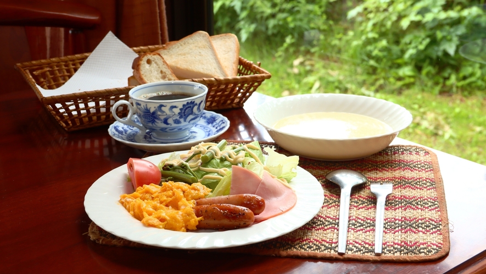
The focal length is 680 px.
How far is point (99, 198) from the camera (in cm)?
70.6
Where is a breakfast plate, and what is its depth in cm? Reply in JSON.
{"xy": [197, 239], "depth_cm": 64.4}
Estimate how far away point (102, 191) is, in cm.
71.9
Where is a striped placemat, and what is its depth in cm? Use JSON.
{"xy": [401, 212], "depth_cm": 71.8}
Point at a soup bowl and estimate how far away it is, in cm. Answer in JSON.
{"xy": [332, 105], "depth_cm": 92.9}
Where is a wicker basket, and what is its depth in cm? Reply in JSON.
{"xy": [105, 98], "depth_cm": 93.5}
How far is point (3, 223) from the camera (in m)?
0.721
